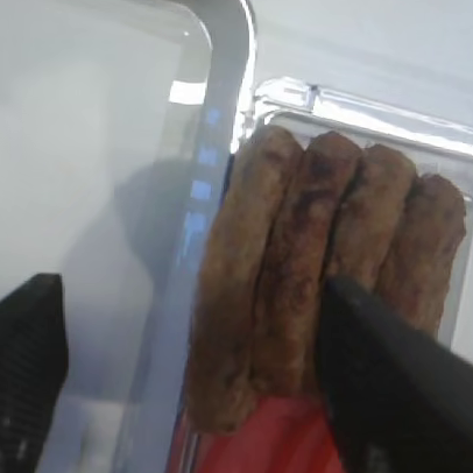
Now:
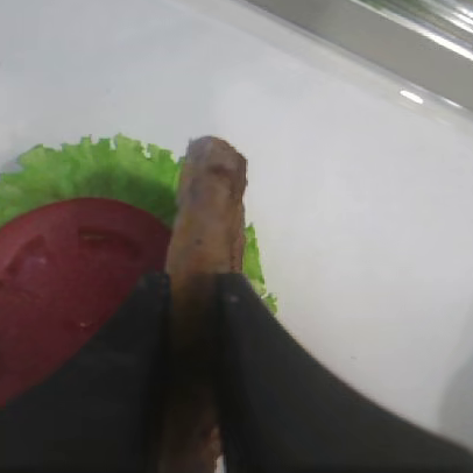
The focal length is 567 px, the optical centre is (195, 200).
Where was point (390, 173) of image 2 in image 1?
out of view
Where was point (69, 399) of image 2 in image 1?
on the gripper
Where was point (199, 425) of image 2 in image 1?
moved
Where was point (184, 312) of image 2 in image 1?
moved
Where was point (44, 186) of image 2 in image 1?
out of view
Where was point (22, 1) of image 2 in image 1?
out of view
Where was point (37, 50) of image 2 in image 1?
out of view
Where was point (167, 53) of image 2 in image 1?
out of view
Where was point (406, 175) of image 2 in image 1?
out of view
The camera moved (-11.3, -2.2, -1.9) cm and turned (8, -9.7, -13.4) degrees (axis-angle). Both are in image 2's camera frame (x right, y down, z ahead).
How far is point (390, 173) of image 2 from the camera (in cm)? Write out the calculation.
Same point in image 1: out of view, so can't triangulate
Depth by eye ≈ 23.9 cm
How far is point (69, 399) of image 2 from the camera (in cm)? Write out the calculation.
Same point in image 1: it moves with the camera, so can't triangulate
Depth by eye ≈ 7.0 cm
